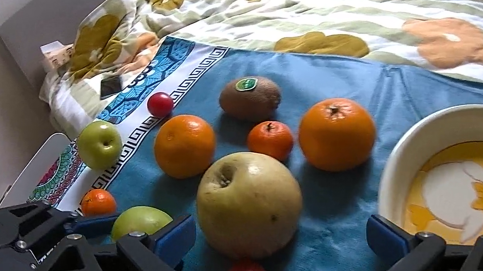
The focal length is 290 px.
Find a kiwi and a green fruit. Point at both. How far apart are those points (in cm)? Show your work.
Kiwi: pixel (250, 97), depth ~ 27.2 cm
Green fruit: pixel (145, 219), depth ~ 18.8 cm
Difference across the image ~ 12.2 cm
Depth difference = 27.2 - 18.8 = 8.4 cm
Straight-line distance = sqrt(difference across the image**2 + depth difference**2) = sqrt(12.2**2 + 8.4**2) = 14.8 cm
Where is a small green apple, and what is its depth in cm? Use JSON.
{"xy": [100, 144], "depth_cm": 26.5}
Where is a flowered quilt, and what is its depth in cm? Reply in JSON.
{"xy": [458, 31], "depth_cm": 66.6}
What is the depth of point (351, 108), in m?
0.214
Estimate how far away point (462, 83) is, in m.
0.276
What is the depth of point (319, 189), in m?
0.226
